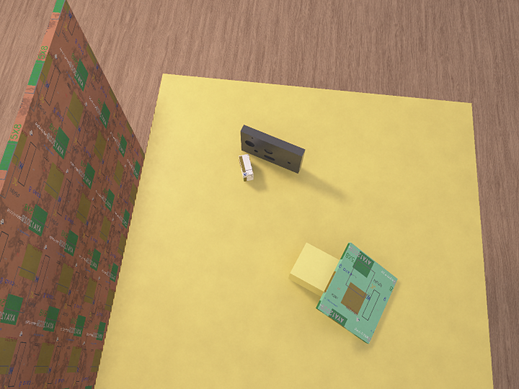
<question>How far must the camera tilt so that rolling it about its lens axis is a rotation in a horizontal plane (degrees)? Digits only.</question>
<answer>21</answer>
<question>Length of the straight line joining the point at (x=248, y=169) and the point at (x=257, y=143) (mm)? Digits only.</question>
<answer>68</answer>
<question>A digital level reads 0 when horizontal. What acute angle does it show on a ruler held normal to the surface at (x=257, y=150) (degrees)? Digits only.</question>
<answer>0</answer>
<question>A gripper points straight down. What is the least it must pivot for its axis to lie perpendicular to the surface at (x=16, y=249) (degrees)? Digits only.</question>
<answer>90</answer>
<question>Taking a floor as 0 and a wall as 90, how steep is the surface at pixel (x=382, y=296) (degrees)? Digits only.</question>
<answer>29</answer>
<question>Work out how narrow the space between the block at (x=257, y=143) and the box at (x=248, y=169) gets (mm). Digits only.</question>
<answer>18</answer>
